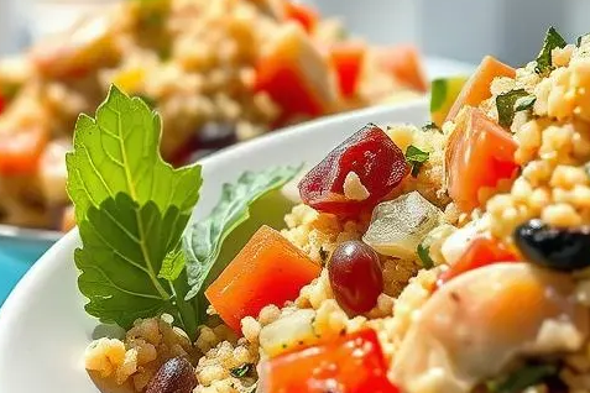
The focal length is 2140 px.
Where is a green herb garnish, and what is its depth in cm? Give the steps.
Location: (147, 216)
Edges: (111, 87), (189, 335)
Size in the image = √((189 - 111)² + (335 - 87)²) = 260 px
Physical size ≈ 4.7 cm
Depth = focal length × physical size / size in the image = 2140 × 4.7 / 260 = 38.7 cm
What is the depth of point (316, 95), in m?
0.49
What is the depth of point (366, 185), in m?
0.37
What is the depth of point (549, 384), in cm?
32.8
